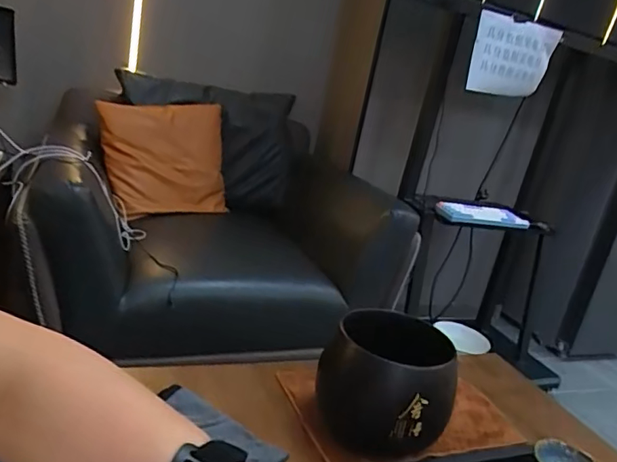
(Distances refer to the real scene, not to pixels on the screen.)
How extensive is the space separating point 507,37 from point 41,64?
57.01 inches

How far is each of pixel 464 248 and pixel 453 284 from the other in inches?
9.37

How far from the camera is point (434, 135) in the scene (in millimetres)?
1841

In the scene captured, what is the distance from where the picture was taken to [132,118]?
1607mm

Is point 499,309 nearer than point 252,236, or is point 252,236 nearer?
point 252,236

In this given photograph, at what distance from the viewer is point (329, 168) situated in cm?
182.3

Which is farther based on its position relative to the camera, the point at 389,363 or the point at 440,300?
the point at 440,300

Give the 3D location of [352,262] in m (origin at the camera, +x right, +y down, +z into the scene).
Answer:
(0.141, 0.100, 1.629)

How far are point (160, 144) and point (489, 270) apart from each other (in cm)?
145.9

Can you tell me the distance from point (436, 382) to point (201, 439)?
0.872 ft

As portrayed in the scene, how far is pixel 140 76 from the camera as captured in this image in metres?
1.700

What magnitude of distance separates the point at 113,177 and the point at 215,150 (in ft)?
1.156

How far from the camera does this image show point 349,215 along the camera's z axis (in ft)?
5.362

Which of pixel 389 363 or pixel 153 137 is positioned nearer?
pixel 389 363

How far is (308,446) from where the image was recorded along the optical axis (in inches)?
22.49

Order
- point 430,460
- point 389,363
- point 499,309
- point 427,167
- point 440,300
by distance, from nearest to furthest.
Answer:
point 389,363 → point 430,460 → point 427,167 → point 440,300 → point 499,309

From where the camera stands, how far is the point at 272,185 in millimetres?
1954

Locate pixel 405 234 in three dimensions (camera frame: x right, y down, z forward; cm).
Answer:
(27.8, 1.1, 147.2)

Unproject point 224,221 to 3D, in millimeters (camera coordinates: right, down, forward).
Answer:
(-281, -30, 1717)

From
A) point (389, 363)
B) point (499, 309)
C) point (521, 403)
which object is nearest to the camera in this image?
point (389, 363)

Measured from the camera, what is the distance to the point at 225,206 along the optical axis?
5.938 ft

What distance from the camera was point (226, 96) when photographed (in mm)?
1807

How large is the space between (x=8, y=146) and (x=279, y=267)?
0.802m
